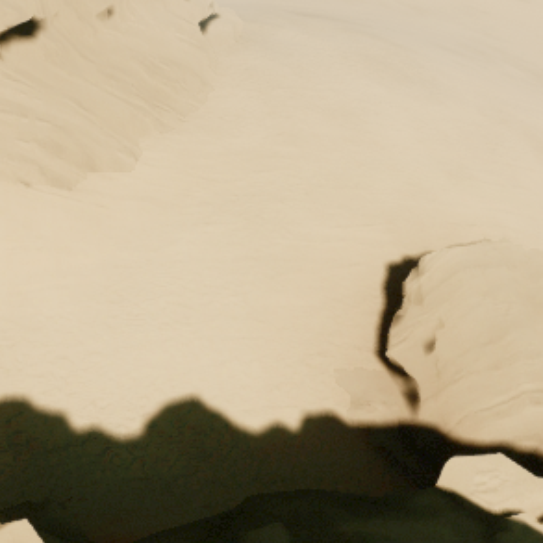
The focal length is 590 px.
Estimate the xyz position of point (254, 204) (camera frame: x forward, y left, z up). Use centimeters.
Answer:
(2997, 106, 323)

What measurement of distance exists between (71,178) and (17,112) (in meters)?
3.61

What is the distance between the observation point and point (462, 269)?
86.7 ft

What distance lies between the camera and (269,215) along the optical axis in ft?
97.6

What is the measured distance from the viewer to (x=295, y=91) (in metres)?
37.9

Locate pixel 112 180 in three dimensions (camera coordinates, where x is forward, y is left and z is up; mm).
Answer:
(27391, 7611, 4280)

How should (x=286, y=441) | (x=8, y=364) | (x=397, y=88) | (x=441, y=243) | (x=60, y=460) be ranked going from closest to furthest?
(x=60, y=460) → (x=8, y=364) → (x=286, y=441) → (x=441, y=243) → (x=397, y=88)

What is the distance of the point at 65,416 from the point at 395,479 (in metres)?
12.9

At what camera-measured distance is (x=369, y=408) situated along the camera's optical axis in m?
25.2

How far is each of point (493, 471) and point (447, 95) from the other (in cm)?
3640

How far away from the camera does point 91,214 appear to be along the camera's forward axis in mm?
25872

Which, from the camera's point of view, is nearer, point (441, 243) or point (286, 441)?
point (286, 441)

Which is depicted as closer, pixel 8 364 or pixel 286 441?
pixel 8 364

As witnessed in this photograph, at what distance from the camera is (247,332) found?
83.2 feet

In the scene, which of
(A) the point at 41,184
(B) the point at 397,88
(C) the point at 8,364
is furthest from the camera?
(B) the point at 397,88

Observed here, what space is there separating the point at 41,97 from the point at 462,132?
27920 millimetres

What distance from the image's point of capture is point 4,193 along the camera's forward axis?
76.8ft

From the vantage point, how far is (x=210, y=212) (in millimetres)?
28691

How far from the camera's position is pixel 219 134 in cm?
3261

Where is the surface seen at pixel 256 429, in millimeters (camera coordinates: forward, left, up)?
(22974, 696, -6126)

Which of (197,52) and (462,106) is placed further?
(462,106)

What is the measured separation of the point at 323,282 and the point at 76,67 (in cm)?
1563

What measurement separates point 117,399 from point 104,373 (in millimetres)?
1193
